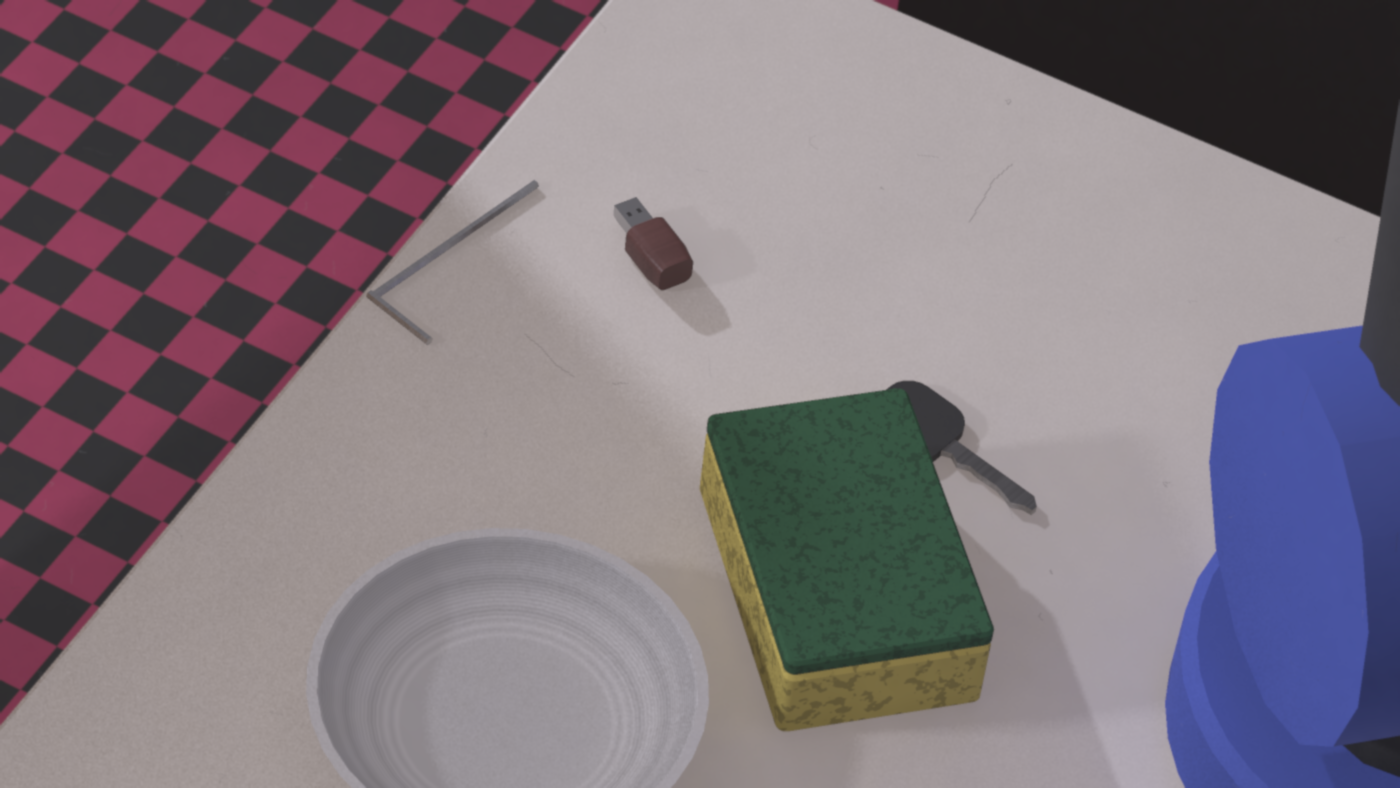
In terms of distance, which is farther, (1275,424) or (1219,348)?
(1219,348)

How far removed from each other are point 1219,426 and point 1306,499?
0.061 metres

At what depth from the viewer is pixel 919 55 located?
1364 millimetres

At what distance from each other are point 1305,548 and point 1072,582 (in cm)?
14.4

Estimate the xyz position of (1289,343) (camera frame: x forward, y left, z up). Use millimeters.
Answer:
(1090, -153, 13)

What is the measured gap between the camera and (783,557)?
1.179m

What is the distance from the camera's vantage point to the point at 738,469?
47.20 inches

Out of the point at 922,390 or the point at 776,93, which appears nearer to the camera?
the point at 922,390

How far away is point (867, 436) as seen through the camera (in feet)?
3.972

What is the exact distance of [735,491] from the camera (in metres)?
1.193

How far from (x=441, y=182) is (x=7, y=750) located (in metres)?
1.108

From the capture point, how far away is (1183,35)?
5.468ft

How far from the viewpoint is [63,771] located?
3.782 ft

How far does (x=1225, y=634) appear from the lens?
1.171 m

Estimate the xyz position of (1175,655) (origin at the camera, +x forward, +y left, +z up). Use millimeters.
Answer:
(1185, -134, -74)

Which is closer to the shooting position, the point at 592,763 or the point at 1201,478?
the point at 592,763

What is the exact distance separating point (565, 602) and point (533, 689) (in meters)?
0.029
